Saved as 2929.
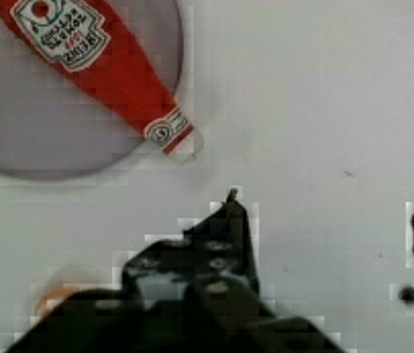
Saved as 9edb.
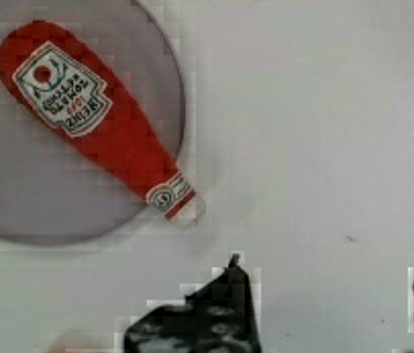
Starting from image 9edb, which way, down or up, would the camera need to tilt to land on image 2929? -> Down.
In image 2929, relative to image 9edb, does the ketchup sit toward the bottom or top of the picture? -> Top.
